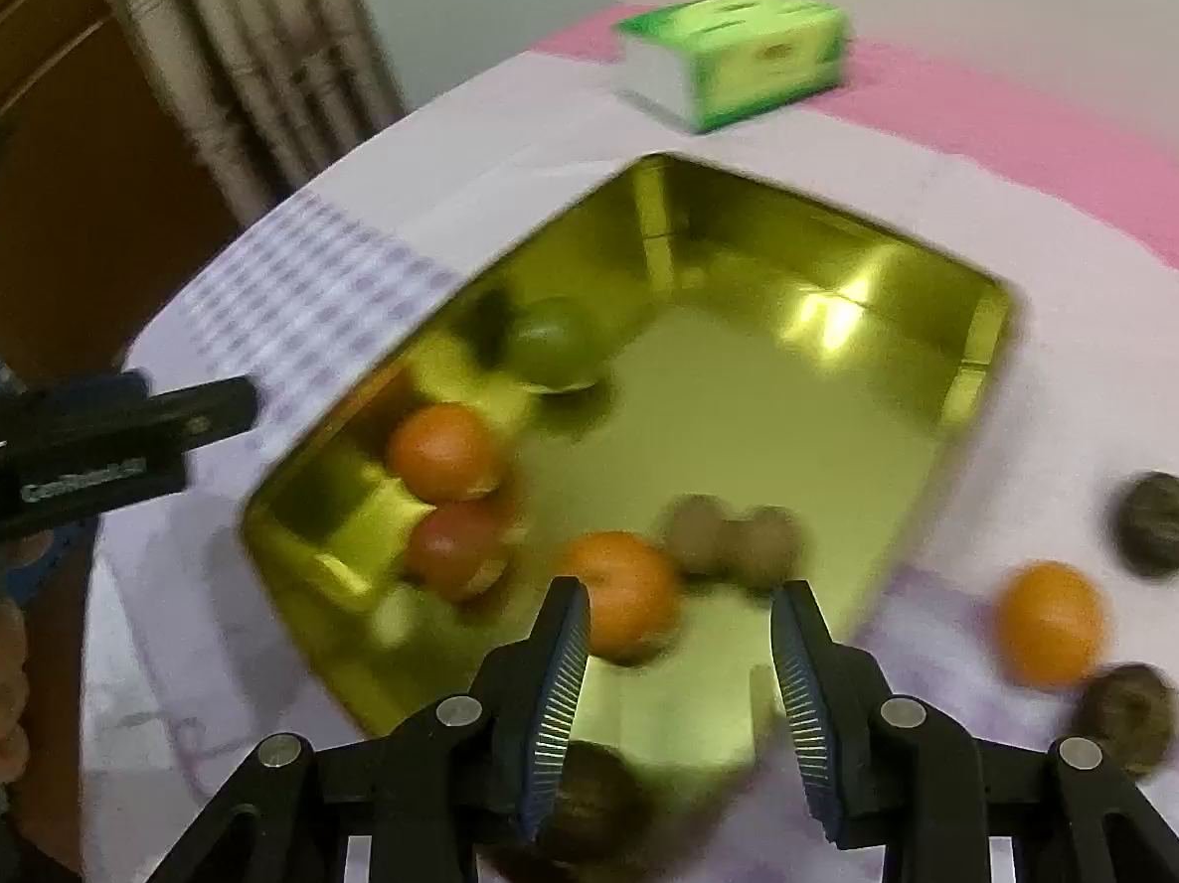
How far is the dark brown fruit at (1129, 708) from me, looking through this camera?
Approximately 0.130 m.

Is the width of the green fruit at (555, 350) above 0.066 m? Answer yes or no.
No.

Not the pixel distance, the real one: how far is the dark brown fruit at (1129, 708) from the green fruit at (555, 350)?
Approximately 0.230 m.

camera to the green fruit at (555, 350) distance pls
Approximately 0.223 m.

